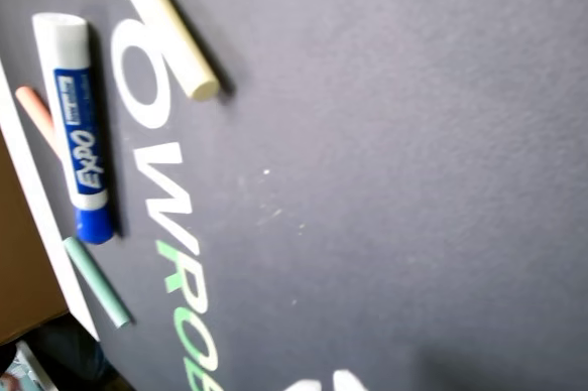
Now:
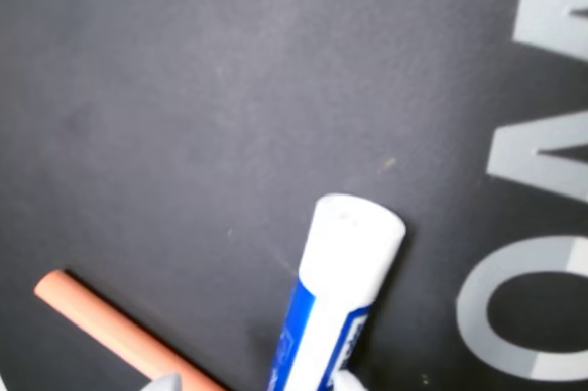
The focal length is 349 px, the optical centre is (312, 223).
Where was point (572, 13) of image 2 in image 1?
out of view
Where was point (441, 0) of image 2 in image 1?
out of view
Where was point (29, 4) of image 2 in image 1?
out of view
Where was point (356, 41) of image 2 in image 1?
out of view
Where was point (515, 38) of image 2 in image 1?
out of view
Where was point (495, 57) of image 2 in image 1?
out of view
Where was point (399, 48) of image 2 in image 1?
out of view
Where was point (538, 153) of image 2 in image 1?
out of view
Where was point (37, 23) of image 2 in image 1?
out of view
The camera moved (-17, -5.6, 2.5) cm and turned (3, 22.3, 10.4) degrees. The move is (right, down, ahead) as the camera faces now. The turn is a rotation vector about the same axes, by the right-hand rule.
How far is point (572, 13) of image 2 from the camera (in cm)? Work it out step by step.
Match in image 1: out of view, so can't triangulate
Depth by eye ≈ 5.8 cm
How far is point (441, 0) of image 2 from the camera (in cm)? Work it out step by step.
Match in image 1: out of view, so can't triangulate
Depth by eye ≈ 6.2 cm
